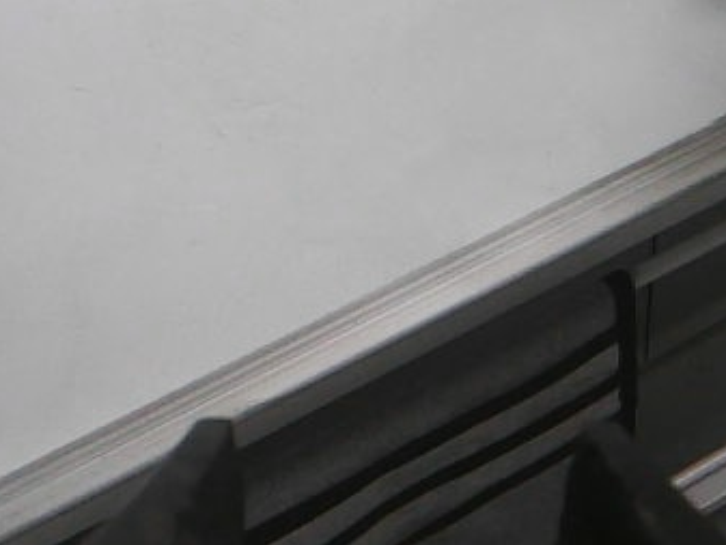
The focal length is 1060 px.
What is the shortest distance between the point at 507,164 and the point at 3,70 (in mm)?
167

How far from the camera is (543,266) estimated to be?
382 millimetres

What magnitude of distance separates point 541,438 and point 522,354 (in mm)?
73

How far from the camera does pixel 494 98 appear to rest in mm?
361

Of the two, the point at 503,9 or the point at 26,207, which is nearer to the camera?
the point at 26,207

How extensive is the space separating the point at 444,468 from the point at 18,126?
0.279 metres

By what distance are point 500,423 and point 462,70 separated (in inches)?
8.42

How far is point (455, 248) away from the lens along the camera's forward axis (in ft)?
1.221

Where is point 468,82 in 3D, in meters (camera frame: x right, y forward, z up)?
(0.036, 0.357, 0.065)

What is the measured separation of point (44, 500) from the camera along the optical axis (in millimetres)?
351

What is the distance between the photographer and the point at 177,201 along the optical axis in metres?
0.338

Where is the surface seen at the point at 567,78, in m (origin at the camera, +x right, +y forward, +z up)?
(0.072, 0.367, 0.068)

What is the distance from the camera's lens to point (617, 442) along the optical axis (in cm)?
11.0

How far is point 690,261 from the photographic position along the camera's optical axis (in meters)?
0.516

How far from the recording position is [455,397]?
48.4 centimetres

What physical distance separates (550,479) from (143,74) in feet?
1.143

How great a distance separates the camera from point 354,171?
0.353m

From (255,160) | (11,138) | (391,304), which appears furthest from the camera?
(391,304)

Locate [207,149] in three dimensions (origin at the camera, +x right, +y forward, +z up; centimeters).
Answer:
(-4.9, 33.6, 3.9)

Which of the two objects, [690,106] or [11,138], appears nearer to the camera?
[11,138]

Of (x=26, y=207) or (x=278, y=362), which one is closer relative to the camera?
(x=26, y=207)

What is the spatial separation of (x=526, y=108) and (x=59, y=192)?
158 millimetres

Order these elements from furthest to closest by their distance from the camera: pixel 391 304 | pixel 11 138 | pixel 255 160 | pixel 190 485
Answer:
pixel 391 304 > pixel 255 160 > pixel 11 138 > pixel 190 485
